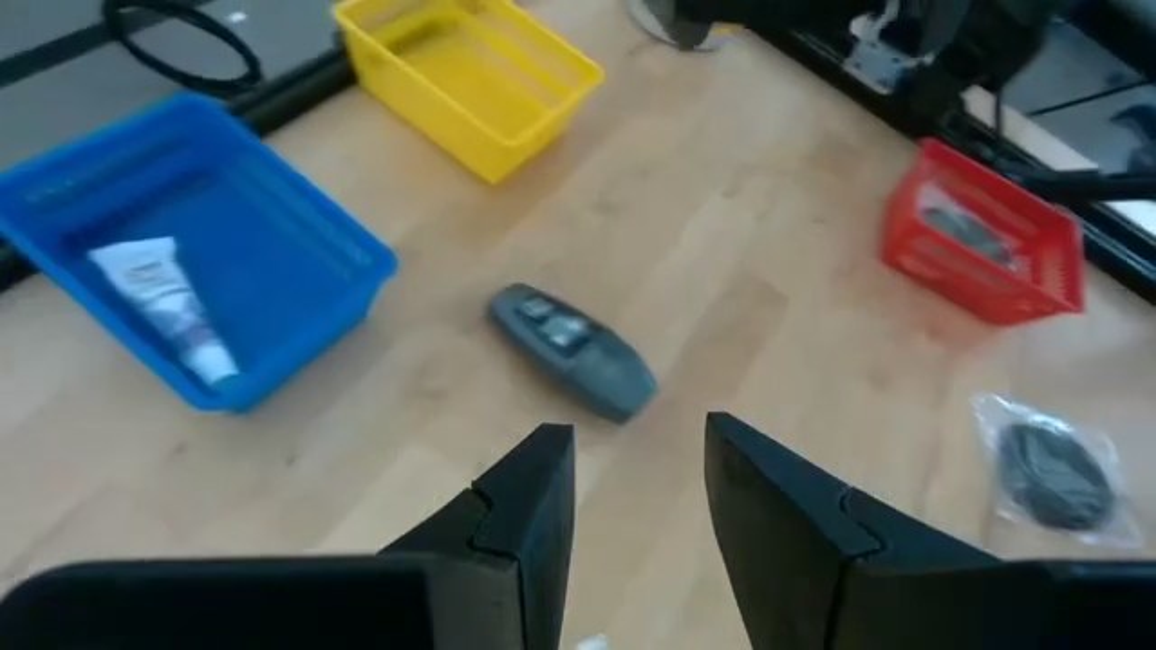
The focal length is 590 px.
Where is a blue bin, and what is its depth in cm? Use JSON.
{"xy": [174, 177], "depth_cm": 32.8}
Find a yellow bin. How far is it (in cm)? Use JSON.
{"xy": [475, 73], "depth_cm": 45.4}
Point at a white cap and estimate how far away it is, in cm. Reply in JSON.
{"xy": [206, 360], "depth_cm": 28.6}
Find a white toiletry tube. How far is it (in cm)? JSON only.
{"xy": [138, 262], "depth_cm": 30.2}
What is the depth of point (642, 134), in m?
0.482
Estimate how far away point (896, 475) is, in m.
0.393
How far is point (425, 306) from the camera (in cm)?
35.7
